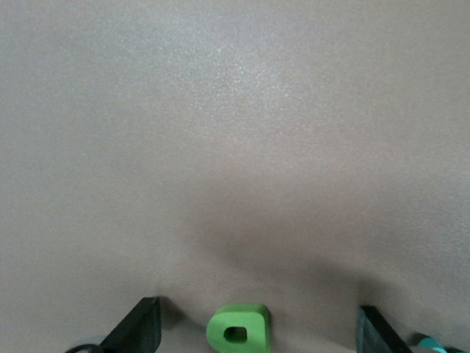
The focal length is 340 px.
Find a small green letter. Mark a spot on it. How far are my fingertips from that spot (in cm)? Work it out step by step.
Where the fingertips would meet: at (260, 316), depth ≈ 16.4 cm
Small green letter: at (238, 328), depth ≈ 14.3 cm
Forward = object depth - fingertip depth = 14.3 - 16.4 = -2.1 cm
Right of the fingertips ≈ -0.8 cm
Down from the fingertips ≈ -0.3 cm
Distance = √(forward² + right² + down²) = √((-2.1)² + (-0.8)² + (-0.3)²) = 2.3 cm
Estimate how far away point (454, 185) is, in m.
0.131
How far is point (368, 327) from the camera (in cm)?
13.0
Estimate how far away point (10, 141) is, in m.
0.145
